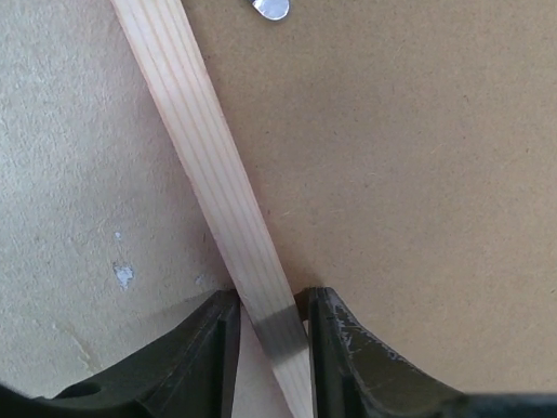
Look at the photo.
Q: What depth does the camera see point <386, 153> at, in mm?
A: 141 mm
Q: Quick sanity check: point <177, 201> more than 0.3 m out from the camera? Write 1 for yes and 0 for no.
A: 0
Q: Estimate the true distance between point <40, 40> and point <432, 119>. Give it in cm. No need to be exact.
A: 11 cm
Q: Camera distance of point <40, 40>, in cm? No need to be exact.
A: 12 cm
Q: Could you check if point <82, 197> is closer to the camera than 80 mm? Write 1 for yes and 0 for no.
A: 0
